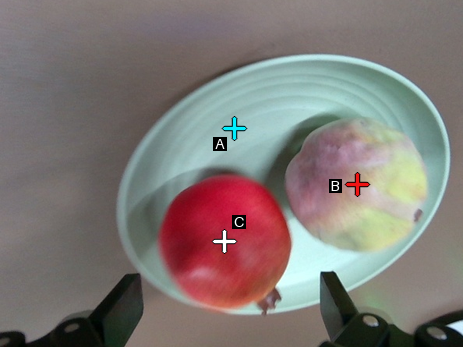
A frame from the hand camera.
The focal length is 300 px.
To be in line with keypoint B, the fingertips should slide 6.3 centimeters right.
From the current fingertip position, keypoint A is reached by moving 0.1 centimeters right, 8.1 centimeters up and 3.1 centimeters forward.
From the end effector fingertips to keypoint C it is 2.8 centimeters.
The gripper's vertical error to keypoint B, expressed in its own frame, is 5.3 centimeters up.
